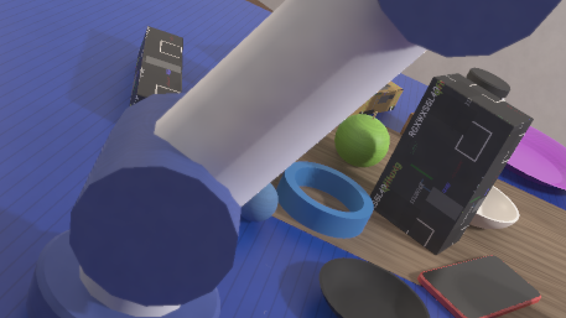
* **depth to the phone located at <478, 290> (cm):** 72.1
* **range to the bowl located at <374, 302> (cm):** 64.0
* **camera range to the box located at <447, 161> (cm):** 74.0
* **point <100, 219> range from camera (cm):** 41.3
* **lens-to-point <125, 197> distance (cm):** 40.7
